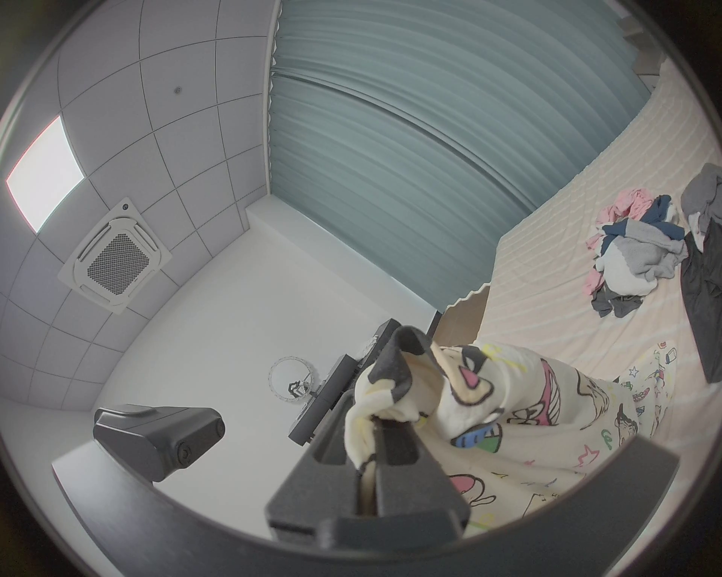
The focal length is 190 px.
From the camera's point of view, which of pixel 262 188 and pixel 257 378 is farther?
pixel 262 188

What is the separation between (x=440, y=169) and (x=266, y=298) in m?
2.315

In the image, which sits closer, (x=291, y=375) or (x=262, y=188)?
(x=291, y=375)

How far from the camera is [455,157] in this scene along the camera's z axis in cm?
114.0

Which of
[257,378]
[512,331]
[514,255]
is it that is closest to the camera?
[512,331]

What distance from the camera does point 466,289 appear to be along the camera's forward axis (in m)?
1.985

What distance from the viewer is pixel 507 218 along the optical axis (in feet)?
4.040

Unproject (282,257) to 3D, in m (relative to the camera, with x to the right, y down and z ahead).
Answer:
(-1.102, -0.444, 2.600)

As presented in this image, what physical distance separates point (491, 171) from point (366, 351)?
79.98 inches

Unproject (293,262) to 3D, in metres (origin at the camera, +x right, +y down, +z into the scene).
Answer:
(-0.931, -0.360, 2.600)

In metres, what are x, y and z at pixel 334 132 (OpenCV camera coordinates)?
(-0.238, -1.394, 1.441)

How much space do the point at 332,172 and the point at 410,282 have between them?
1.540m

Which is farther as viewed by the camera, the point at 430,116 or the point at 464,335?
the point at 464,335

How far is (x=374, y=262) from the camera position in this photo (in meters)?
2.446

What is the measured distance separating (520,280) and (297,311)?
2239 mm

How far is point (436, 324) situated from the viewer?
2357 millimetres

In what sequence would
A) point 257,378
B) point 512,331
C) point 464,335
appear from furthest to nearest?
point 257,378, point 464,335, point 512,331

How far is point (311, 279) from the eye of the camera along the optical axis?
8.414ft

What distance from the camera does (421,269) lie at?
6.998ft

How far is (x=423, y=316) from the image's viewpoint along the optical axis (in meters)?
2.369

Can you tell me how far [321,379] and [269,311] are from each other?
103.2 centimetres

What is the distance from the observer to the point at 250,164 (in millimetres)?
1908

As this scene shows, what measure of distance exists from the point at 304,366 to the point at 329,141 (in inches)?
92.82
